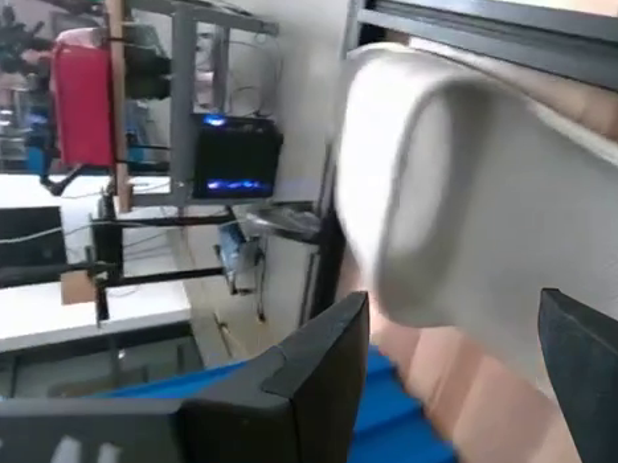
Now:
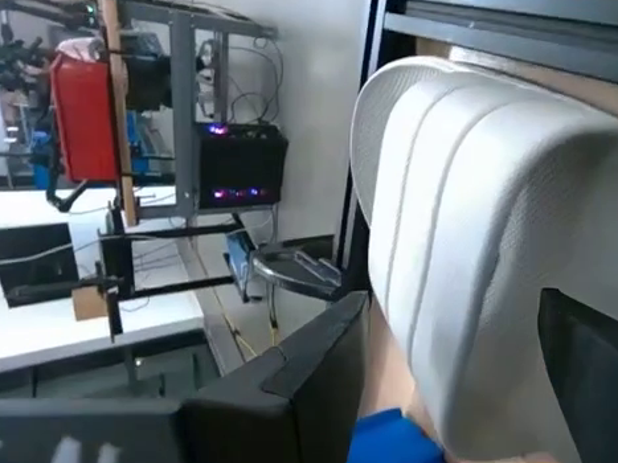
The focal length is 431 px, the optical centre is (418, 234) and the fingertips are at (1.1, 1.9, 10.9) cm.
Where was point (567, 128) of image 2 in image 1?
[443, 79]
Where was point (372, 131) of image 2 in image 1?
[342, 108]
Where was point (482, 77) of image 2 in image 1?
[421, 56]
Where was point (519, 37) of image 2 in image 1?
[453, 30]
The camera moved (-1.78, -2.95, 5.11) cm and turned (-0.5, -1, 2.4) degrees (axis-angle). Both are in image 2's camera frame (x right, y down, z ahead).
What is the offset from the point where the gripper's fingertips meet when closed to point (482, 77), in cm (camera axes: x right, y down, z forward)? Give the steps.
Same point in image 1: (421, 56)
Lens distortion: small
With the camera's turn undone = (421, 56) rotated by (0.5, 1, -2.4) degrees = (421, 51)
Shift in x = 421 - 482 = -61 px
Pixels from centre = 421 - 418 = 3 px
Depth = (focal length * move right - pixels from centre * move ahead) / shift = (431 * (-1.78) - 3 * 5.11) / (-61) = (-767.18 - 15.33) / (-61) = -782.51 / (-61) = 12.8 cm
Right of the camera = (x - centre x) * depth / focal length = (482 - 418) * 12.8 / 431 = 1.9 cm
Down from the camera = (y - centre y) * depth / focal length = (77 - 234) * 12.8 / 431 = -4.7 cm
From the fingertips = (right, down, depth) - fingertips = (1.9, -4.7, 12.8) - (1.1, 1.9, 10.9) = (0.8, -6.6, 1.9) cm
Is that point where the fingertips would close? no
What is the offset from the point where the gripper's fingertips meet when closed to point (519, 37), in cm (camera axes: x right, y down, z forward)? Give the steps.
Same point in image 1: (453, 30)
Lens distortion: small
With the camera's turn undone = (453, 30) rotated by (0.5, 1, -2.4) degrees = (452, 24)
Shift in x = 452 - 519 = -67 px
Pixels from centre = 452 - 418 = 34 px
Depth = (focal length * move right - pixels from centre * move ahead) / shift = (431 * (-1.78) - 34 * 5.11) / (-67) = (-767.18 - 173.74) / (-67) = -940.92 / (-67) = 14.0 cm
Right of the camera = (x - centre x) * depth / focal length = (519 - 418) * 14.0 / 431 = 3.3 cm
Down from the camera = (y - centre y) * depth / focal length = (37 - 234) * 14.0 / 431 = -6.4 cm
From the fingertips = (right, down, depth) - fingertips = (3.3, -6.4, 14.0) - (1.1, 1.9, 10.9) = (2.2, -8.3, 3.1) cm
Is that point where the fingertips would close? no
